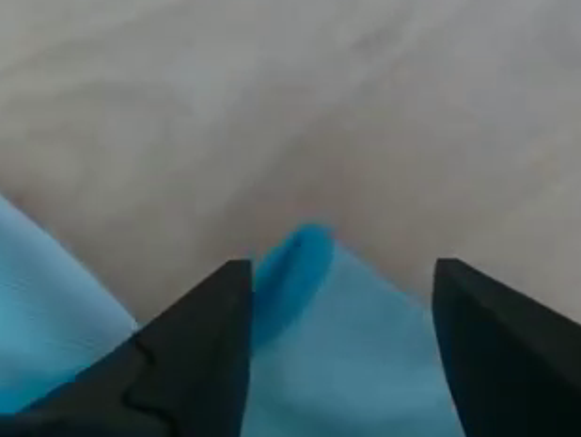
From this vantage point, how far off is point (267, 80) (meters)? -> 0.120 m.
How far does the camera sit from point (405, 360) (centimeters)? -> 12.1 cm.
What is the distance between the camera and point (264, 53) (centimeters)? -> 11.9 cm.
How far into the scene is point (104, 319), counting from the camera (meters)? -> 0.121 m.
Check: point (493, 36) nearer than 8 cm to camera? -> No.
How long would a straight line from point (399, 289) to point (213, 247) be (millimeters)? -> 38 mm.
